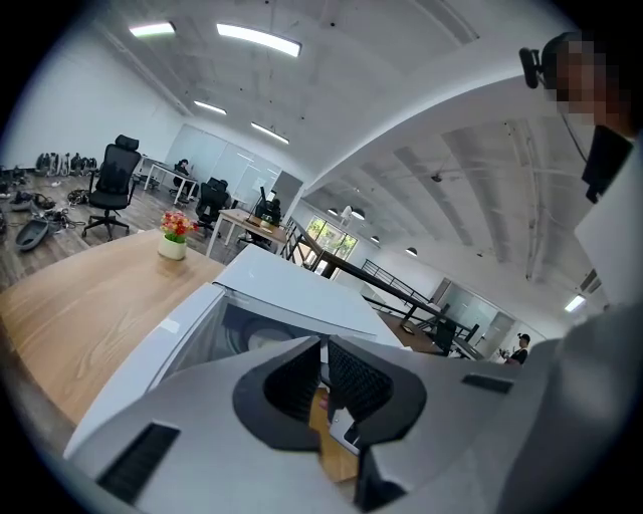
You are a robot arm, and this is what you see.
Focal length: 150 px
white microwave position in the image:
x=291, y=291
